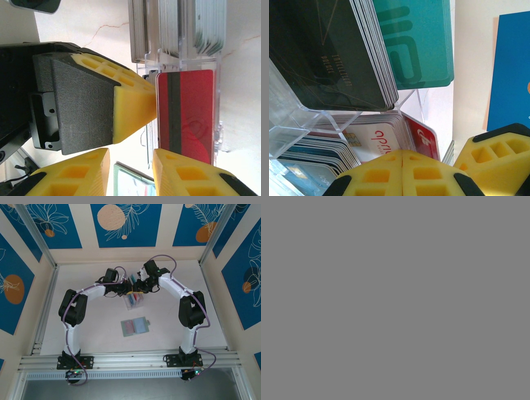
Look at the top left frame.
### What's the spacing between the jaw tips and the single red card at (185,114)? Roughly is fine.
4 centimetres

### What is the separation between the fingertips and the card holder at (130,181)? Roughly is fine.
21 centimetres

